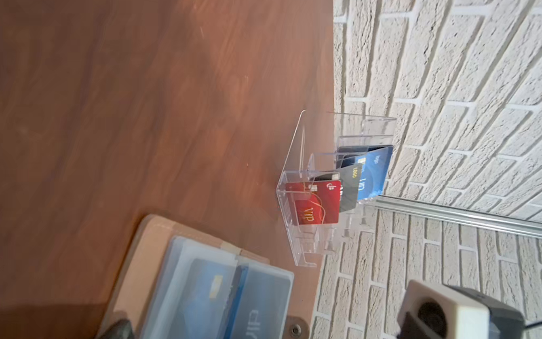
Question: Estimate the camera's range to the point at (14, 280). A rough figure will do. Use a full sentence.
Answer: The camera is separated from the point at (14, 280) by 64 mm.

Question: Estimate the camera's range to the point at (474, 113). A rough figure will do. Use a full sentence.
Answer: The camera is separated from the point at (474, 113) by 543 mm.

Question: Estimate the camera's range to the point at (525, 195). A rough figure will do. Use a full sentence.
Answer: The camera is separated from the point at (525, 195) by 707 mm.

Question: Estimate the camera's range to the point at (381, 140). A rough figure will do. Use a full sentence.
Answer: The camera is separated from the point at (381, 140) by 275 mm.

Question: Estimate the camera's range to the point at (323, 204). A rough figure will do. Use a full sentence.
Answer: The camera is separated from the point at (323, 204) by 295 mm.

Question: Estimate the camera's range to the point at (153, 94). A rough figure will do. Use a full sentence.
Answer: The camera is separated from the point at (153, 94) by 97 mm.

Question: Depth of the point at (487, 237) from the viewer? A rough figure will do. Use a full sentence.
Answer: The point at (487, 237) has a depth from the camera of 816 mm.

Question: Can you measure the point at (474, 113) to the point at (487, 237)? A rough figure will do. Use a full sentence.
Answer: Measured in 3D, the distance from the point at (474, 113) to the point at (487, 237) is 469 mm.

